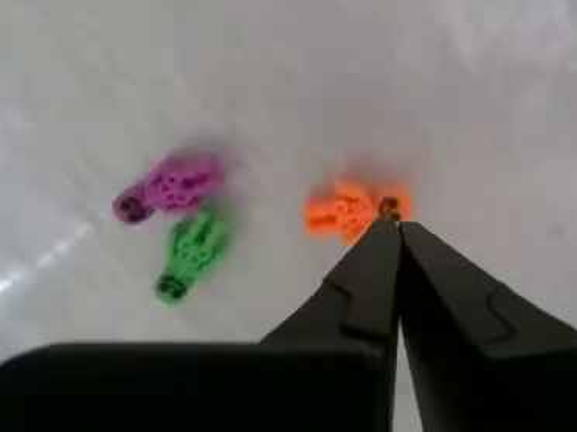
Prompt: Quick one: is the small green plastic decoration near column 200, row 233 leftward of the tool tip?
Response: yep

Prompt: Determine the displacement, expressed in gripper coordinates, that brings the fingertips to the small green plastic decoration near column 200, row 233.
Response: left: 2.3 inches; down: 0.9 inches; forward: 1.7 inches

